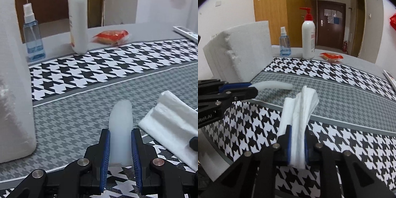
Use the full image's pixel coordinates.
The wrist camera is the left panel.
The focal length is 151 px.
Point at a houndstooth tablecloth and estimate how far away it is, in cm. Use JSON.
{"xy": [95, 71], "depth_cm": 26.6}
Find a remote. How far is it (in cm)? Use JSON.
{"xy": [196, 38], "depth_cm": 41.4}
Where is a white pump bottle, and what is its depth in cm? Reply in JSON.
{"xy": [77, 15], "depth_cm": 25.2}
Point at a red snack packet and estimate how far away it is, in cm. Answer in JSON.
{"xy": [111, 36], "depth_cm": 34.5}
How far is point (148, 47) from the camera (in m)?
0.354
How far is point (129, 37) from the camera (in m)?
0.399
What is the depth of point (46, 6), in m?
2.783
